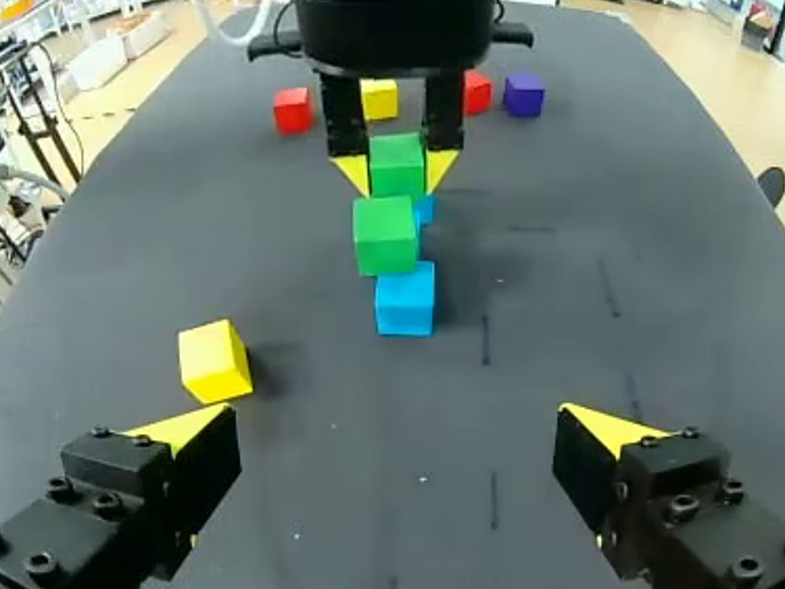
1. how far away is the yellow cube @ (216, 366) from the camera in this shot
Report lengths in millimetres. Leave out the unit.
197
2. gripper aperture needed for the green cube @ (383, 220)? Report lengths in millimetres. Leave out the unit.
30
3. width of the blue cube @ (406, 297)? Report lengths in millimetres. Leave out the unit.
29
